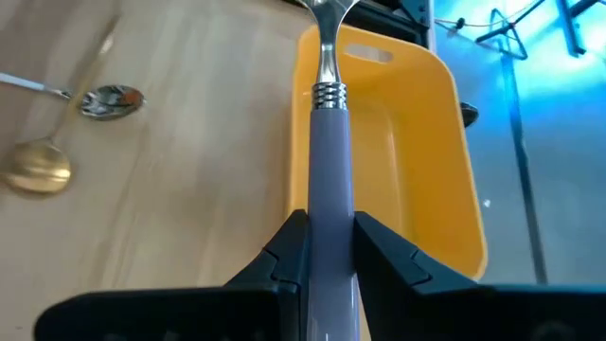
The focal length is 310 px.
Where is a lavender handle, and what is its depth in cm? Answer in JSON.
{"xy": [333, 283], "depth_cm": 8.9}
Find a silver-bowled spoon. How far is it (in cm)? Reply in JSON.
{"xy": [112, 100], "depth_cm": 23.9}
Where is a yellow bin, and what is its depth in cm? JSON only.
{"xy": [413, 181], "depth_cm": 28.8}
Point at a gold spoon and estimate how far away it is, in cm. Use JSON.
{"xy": [36, 170], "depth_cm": 21.5}
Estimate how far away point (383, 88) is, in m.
0.31
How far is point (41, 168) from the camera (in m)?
0.22
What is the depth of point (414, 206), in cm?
28.0
